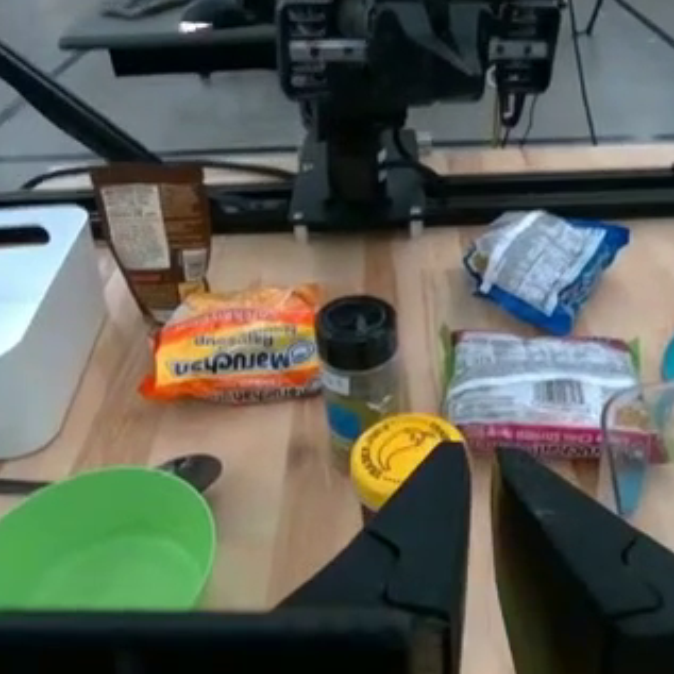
At what distance from the camera does the silver snack packet at x=538, y=375 appear?
=> About 42.5 centimetres from the camera.
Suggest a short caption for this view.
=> Open gripper above a cluttered wooden worktop
Tell me how far into the scene the blue-white packet at x=543, y=264 sits, measured from the camera.
=> I'd say 52.1 centimetres.
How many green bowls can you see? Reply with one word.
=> One
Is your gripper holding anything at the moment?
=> No, the gripper's jaws are open and nothing is held between them.
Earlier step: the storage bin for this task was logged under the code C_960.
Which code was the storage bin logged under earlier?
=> The storage bin was logged under the code C_960.
